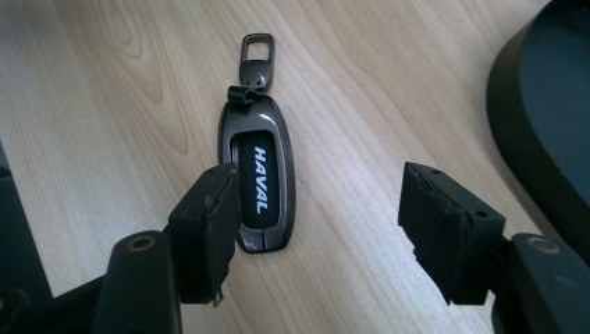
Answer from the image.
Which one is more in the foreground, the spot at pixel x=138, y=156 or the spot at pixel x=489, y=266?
The spot at pixel x=489, y=266, by the look of it.
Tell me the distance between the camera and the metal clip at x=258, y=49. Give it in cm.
Around 20.1 cm.
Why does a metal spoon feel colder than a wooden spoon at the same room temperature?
Metal conducts heat away from the skin faster than wood does.
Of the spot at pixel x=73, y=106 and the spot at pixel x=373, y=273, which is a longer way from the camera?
Farther: the spot at pixel x=73, y=106
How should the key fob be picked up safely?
It should be gripped gently by the sides of its casing, avoiding pressure on its face.
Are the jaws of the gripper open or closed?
The jaws of the gripper are open.
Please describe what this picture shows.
The picture shows a dark key fob marked HAVAL with a metal clip attached, lying on a light wood-grain surface between two black gripper jaws, with part of a dark, curved-edged object at the right.
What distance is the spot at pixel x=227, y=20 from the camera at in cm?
Close to 20.6 cm.
